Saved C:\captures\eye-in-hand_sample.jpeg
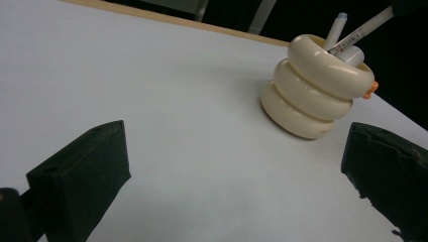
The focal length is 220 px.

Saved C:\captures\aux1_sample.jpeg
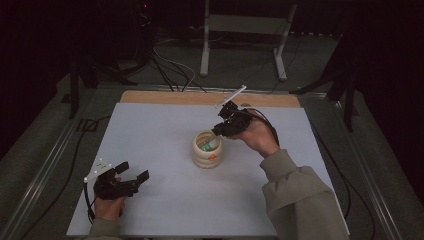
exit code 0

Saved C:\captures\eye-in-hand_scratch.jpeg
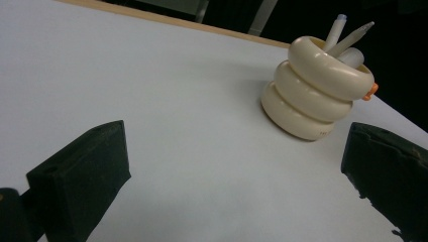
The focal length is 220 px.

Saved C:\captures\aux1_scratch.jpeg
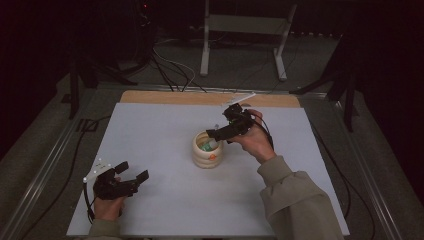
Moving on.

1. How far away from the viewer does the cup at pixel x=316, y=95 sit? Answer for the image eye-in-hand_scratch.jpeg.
237 mm.
